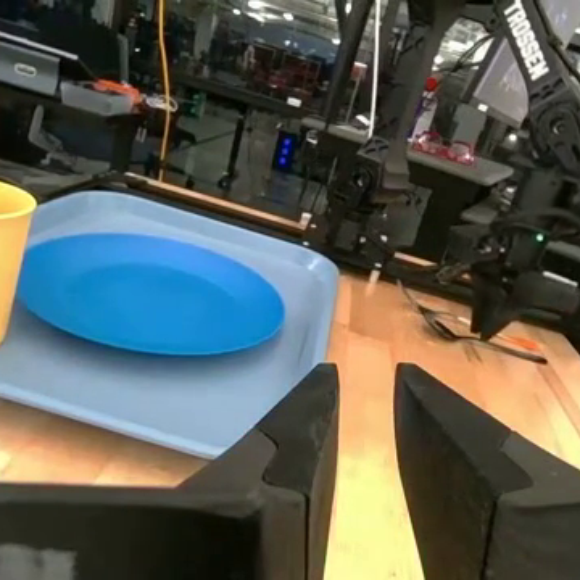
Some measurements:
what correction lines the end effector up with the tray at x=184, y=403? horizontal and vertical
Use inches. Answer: 4 left, 6 down
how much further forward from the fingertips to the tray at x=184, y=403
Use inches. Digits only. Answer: 9
